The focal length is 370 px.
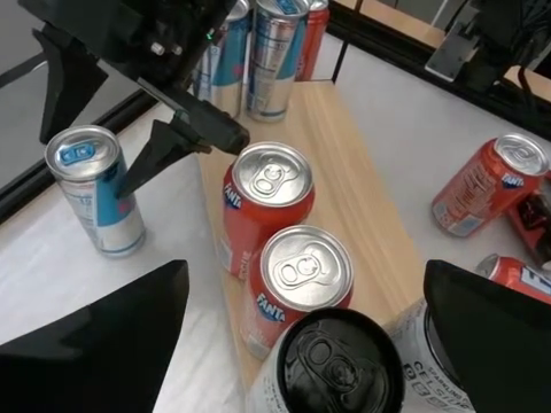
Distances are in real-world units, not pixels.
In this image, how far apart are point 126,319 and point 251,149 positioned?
193mm

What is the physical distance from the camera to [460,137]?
55.4 cm

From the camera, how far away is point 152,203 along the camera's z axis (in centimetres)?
40.7

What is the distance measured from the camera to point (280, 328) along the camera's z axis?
21.1 centimetres

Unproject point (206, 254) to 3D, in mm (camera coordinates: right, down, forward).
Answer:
(-73, 50, 386)

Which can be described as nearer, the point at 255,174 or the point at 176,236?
the point at 255,174

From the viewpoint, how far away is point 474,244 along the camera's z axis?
44.8 cm

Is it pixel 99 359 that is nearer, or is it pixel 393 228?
pixel 99 359

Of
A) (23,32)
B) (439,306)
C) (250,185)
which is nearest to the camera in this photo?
(439,306)

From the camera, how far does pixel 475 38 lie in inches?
25.82

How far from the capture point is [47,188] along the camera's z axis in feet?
1.303

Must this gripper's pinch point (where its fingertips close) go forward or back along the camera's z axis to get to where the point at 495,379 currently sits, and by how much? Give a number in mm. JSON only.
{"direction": "back", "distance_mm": 32}

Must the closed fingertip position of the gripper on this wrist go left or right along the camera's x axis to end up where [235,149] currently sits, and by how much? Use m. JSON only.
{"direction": "left", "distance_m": 0.035}

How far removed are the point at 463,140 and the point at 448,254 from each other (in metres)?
0.205

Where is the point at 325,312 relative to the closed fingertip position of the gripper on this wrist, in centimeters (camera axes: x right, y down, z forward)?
(1.4, 2.7, 5.6)

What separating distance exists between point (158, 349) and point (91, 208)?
0.794ft

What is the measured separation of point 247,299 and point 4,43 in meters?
2.233

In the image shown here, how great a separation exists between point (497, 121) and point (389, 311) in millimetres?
420

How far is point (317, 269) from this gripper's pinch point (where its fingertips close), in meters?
0.106

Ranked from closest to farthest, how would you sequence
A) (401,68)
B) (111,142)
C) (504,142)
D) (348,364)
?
(348,364) < (111,142) < (504,142) < (401,68)

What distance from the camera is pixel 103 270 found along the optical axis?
359 mm

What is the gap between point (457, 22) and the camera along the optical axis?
66.4 centimetres

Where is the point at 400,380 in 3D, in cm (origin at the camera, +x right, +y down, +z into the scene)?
(5.1, 7.2, 15.3)

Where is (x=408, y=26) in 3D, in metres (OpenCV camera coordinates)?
(0.245, -0.333, 0.692)

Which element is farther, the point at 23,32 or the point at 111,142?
the point at 23,32

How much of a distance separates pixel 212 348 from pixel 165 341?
266 millimetres

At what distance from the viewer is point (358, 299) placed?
33.8 cm
